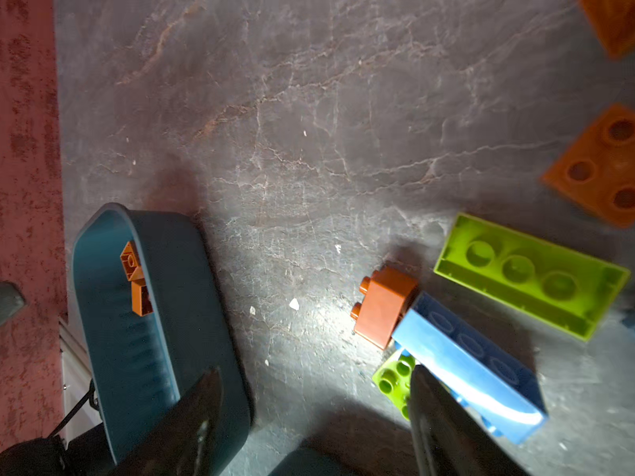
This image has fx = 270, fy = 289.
**Determine which of the orange-brown lego @ (619, 167) and the blue brick @ (489, 382) is farther from the gripper's fingertips and name it. Answer in JSON.**
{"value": "orange-brown lego"}

**The direction from the orange-brown lego @ (619, 167) to the orange brick @ (627, 22) in the image: down or up? Answer in JSON.**
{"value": "up"}

**which direction does the orange brick @ (627, 22) need to be dragged to reach the blue brick @ (489, 382), right or left? Answer in JSON.**
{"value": "left"}

**Quick check: if the gripper pushes 0.1 m straight ahead, do the fingertips stop short of the orange brick @ (627, 22)? Answer in JSON.**
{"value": false}

